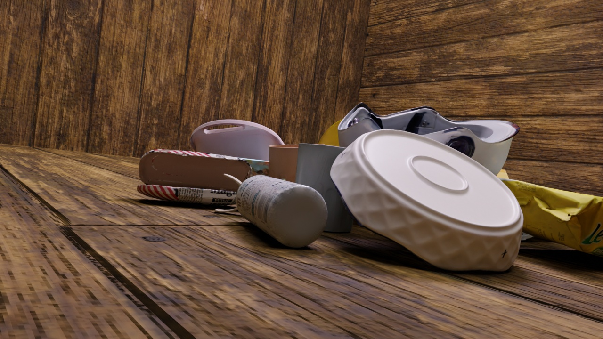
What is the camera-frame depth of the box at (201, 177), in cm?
61.4
